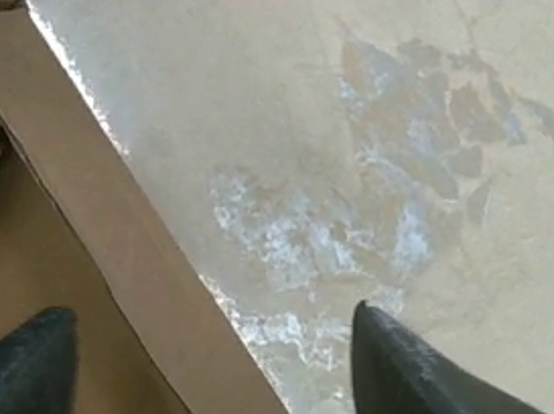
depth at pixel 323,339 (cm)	33
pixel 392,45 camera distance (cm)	36
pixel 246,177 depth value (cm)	33
